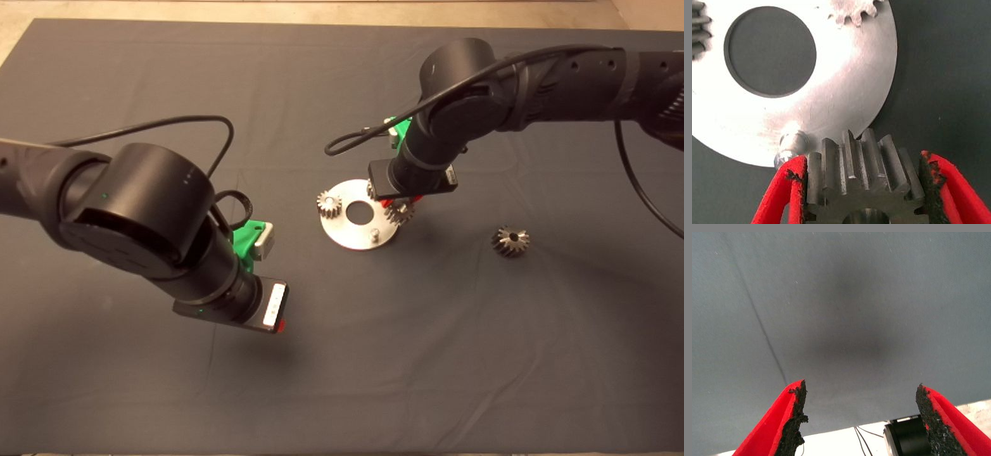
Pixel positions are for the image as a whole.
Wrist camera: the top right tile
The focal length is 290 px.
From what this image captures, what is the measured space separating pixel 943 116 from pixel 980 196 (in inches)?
2.48

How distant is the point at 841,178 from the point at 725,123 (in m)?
0.11

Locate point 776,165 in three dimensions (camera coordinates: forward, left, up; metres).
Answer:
(0.162, 0.036, -0.029)

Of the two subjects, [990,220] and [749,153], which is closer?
[990,220]

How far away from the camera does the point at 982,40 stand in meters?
0.16

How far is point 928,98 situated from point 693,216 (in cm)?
17.0

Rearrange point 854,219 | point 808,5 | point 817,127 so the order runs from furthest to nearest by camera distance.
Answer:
point 817,127 → point 808,5 → point 854,219

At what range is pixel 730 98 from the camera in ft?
0.54

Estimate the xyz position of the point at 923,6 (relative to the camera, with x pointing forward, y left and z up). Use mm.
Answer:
(152, -44, 57)

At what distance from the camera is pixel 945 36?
158 mm

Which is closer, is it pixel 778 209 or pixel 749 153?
pixel 778 209

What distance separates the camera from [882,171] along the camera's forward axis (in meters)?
0.08

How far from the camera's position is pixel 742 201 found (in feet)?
0.63

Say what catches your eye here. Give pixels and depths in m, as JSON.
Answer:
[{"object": "smaller gear", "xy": [862, 210], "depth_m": 0.094}, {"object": "bare pin", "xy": [790, 138], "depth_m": 0.167}]

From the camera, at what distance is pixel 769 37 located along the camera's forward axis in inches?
6.17

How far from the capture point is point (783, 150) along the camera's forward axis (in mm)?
162

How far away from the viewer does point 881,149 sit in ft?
0.32

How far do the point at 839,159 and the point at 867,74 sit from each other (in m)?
0.08
